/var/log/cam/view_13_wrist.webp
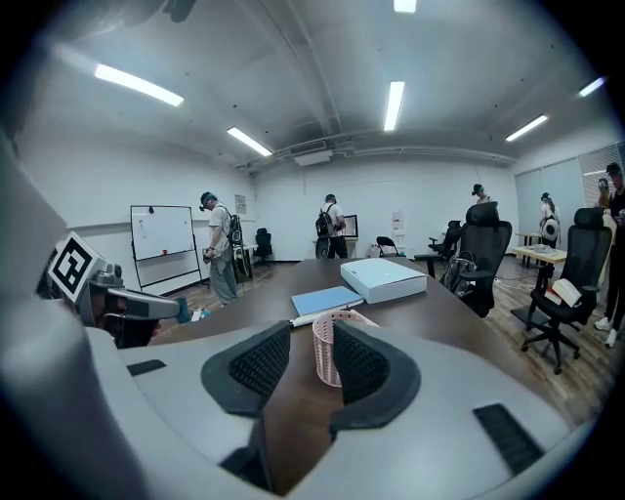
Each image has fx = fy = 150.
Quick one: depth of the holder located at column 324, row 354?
0.2 m

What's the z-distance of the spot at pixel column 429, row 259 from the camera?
1.1 m

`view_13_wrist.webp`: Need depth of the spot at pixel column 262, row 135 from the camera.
3.0 m

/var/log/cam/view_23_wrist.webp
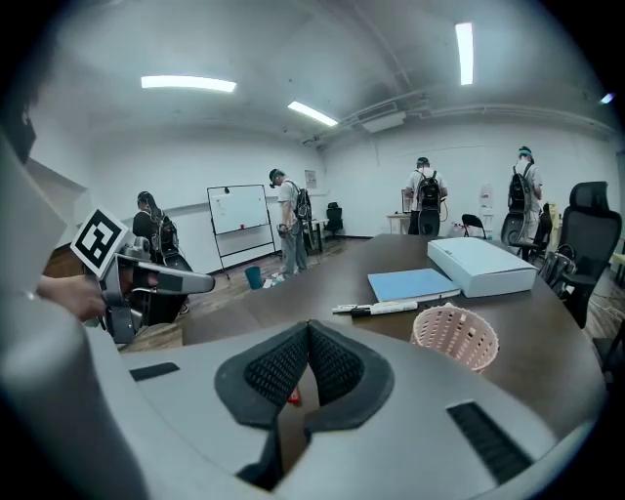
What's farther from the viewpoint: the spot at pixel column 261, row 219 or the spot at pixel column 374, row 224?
The spot at pixel column 374, row 224

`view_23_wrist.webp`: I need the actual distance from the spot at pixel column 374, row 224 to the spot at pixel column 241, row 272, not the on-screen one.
3.6 m

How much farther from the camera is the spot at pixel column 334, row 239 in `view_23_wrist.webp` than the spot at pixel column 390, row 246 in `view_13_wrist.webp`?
1.9 m

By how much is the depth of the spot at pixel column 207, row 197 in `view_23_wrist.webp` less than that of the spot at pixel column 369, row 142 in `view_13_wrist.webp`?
0.6 m

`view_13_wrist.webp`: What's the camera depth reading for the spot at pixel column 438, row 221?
3.0 m

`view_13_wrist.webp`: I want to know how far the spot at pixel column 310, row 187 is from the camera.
4.1 m

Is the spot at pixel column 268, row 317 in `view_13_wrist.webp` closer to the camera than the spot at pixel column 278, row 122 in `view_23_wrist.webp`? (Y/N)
Y

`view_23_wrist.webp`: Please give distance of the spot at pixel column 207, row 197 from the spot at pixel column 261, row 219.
1.2 m

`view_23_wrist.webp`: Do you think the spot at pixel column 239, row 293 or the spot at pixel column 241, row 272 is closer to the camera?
The spot at pixel column 239, row 293

